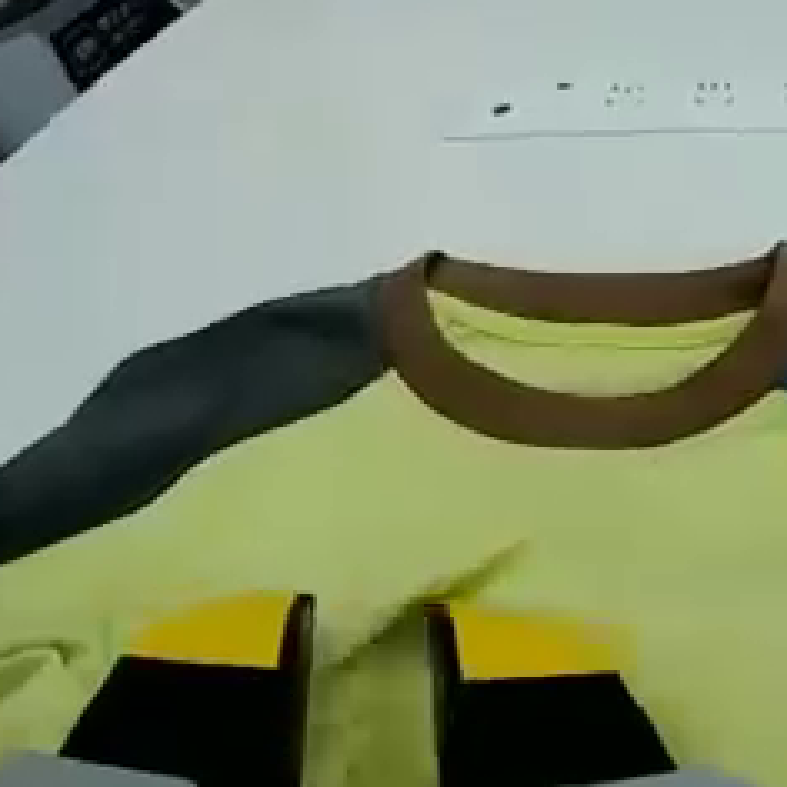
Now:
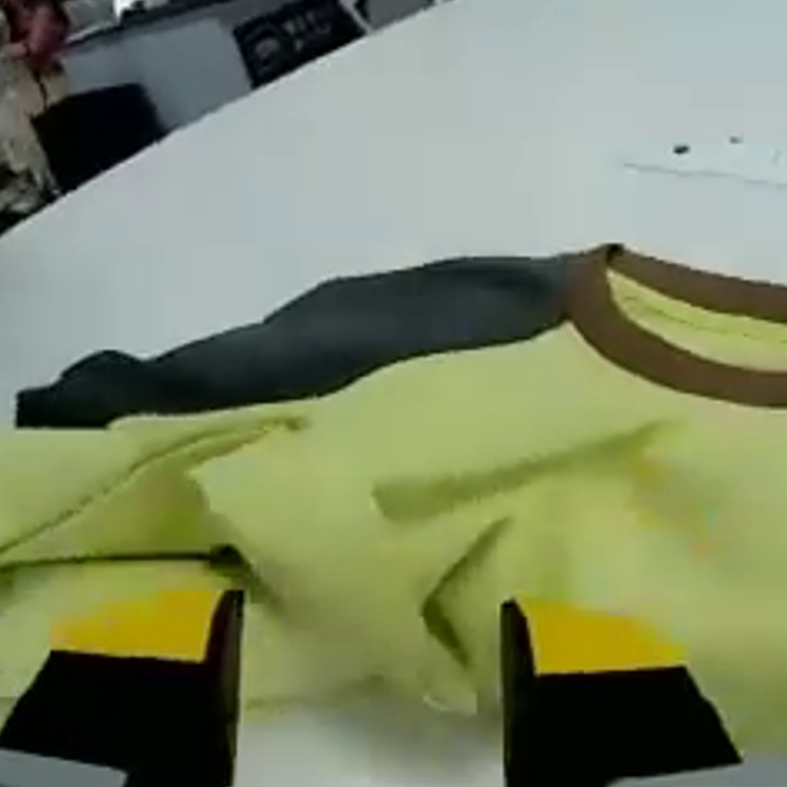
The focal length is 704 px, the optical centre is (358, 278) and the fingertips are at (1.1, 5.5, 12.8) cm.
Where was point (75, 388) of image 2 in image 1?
out of view
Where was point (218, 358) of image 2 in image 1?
[23, 487]
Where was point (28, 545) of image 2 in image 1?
out of view
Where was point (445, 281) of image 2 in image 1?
[249, 337]
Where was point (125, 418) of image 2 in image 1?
out of view
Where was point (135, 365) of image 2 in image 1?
out of view
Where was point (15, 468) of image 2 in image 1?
out of view
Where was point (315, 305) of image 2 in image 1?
[114, 394]
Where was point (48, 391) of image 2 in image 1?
out of view
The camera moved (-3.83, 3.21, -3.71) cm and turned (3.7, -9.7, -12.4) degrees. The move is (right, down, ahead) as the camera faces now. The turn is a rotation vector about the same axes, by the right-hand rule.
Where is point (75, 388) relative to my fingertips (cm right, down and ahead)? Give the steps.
In image 1: out of view, so can't triangulate
Depth ≈ 25.6 cm
Right of the camera ≈ -11.1 cm
Down from the camera ≈ 4.3 cm
Offset = (right, down, depth) - fingertips = (-11.1, 4.3, 25.6) - (1.1, 5.5, 12.8) = (-12.2, -1.2, 12.8) cm
If I closed now, would that point be between the fingertips? no
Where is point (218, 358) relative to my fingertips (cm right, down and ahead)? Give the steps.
In image 1: (23, 487)
Lens distortion: too large to triangulate
Depth ≈ 26.9 cm
Right of the camera ≈ -5.5 cm
Down from the camera ≈ 3.1 cm
Offset = (right, down, depth) - fingertips = (-5.5, 3.1, 26.9) - (1.1, 5.5, 12.8) = (-6.6, -2.4, 14.1) cm
If I closed now, would that point be between the fingertips? no
